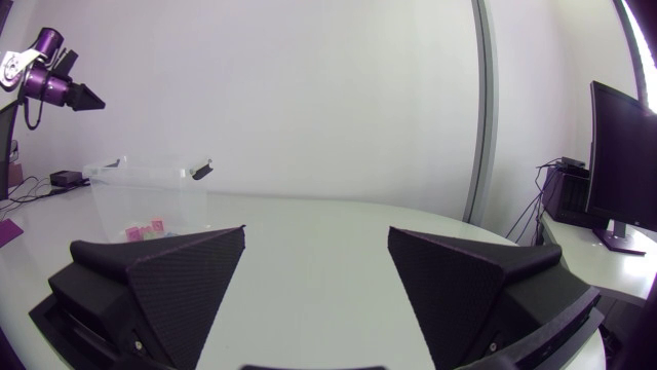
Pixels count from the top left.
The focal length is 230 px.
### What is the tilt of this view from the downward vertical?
74°

